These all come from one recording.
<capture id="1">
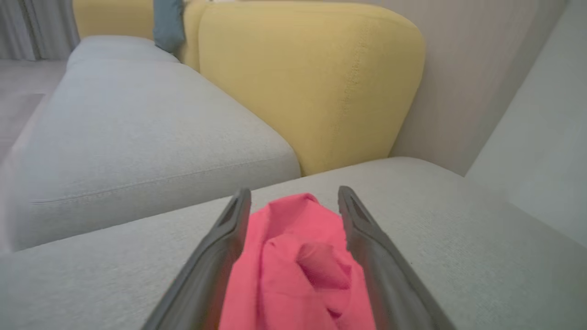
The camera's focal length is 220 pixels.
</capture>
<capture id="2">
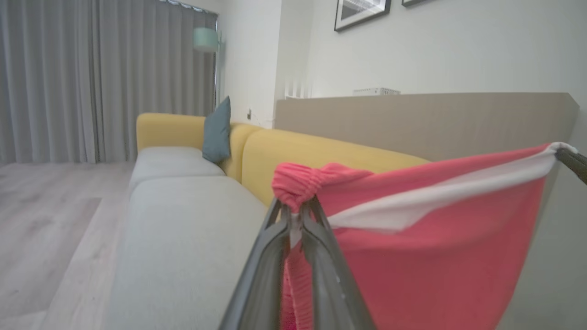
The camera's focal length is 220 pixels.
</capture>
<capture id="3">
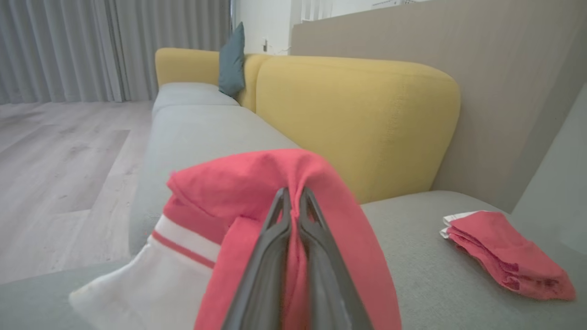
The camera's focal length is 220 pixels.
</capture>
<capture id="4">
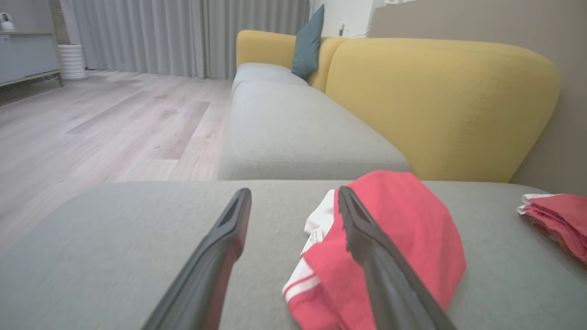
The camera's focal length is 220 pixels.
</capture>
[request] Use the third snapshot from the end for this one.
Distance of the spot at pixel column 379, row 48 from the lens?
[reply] 123.5 centimeters
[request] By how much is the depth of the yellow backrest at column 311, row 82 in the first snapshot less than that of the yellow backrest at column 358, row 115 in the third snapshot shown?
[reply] 9.7 centimeters
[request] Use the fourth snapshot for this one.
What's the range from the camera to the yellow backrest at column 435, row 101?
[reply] 64.0 centimeters
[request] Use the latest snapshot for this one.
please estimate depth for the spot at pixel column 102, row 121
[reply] 148.4 centimeters
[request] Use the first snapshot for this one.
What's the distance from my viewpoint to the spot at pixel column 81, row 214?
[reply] 33.5 centimeters
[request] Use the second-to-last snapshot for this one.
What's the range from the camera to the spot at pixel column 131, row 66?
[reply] 278.7 centimeters
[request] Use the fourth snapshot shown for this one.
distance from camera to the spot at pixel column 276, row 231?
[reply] 29.3 centimeters
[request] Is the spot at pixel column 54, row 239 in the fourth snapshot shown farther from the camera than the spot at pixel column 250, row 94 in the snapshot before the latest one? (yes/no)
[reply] no
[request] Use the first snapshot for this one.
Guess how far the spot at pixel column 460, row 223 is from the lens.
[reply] 34.7 centimeters
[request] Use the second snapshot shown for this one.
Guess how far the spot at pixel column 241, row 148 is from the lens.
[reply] 150.4 centimeters
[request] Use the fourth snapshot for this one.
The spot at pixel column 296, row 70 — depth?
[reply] 185.3 centimeters
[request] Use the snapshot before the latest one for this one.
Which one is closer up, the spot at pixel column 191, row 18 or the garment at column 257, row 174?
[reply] the garment at column 257, row 174
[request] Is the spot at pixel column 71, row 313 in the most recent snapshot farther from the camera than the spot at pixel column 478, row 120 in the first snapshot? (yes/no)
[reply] no
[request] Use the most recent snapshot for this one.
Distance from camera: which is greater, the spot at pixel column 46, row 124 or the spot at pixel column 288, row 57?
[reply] the spot at pixel column 288, row 57
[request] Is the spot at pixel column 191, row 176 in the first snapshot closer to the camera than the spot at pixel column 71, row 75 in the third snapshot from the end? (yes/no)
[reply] yes
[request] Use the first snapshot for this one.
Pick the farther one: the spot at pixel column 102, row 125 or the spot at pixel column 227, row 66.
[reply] the spot at pixel column 227, row 66
